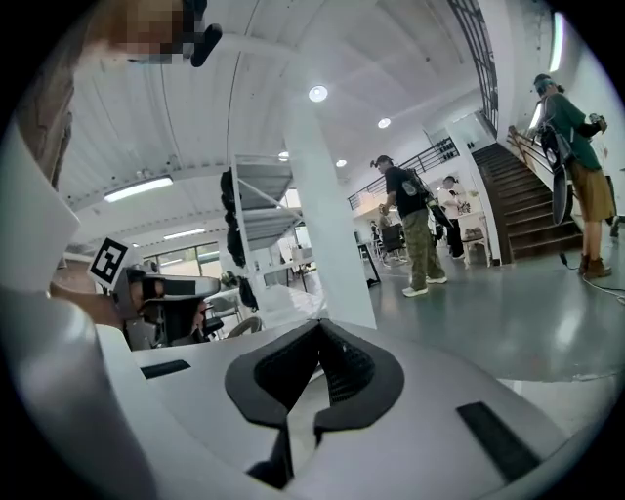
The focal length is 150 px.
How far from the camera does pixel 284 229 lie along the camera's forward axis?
1.740 meters

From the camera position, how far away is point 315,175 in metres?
0.934

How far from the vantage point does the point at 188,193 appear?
2372mm

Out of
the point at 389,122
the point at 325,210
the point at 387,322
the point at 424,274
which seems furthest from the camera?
the point at 389,122

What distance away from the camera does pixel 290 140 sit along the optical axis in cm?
101.0

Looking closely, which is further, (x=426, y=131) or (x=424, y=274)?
(x=426, y=131)

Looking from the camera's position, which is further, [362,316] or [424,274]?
[424,274]

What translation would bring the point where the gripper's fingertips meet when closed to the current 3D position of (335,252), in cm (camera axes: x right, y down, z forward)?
(11.8, -3.1, 82.1)

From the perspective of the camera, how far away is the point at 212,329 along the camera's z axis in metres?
1.590

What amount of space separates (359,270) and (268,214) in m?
0.780

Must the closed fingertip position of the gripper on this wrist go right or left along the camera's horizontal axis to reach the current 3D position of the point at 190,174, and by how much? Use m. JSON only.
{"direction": "left", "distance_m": 2.003}

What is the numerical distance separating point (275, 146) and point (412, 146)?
5946 millimetres

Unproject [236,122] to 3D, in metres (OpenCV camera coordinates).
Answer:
(-1.016, -1.585, 1.360)

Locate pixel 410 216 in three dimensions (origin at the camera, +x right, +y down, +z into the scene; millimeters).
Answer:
(1021, -362, 1448)

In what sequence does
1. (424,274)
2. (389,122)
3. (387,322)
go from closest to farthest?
(387,322) → (424,274) → (389,122)

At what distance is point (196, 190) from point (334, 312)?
3382 mm

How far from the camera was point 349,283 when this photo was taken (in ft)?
3.097

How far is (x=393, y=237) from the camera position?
3.318 meters

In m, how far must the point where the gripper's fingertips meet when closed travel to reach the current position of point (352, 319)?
0.962

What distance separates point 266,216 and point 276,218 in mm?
148

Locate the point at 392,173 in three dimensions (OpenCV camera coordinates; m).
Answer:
(0.842, -0.863, 1.464)

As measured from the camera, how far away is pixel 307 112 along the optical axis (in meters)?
0.993

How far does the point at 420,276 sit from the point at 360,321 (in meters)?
1.023

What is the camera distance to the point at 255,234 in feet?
5.177

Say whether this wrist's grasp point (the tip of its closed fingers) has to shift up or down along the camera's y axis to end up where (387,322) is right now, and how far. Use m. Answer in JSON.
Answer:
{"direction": "down", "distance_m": 0.608}

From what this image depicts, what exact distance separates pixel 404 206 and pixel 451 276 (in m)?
1.192
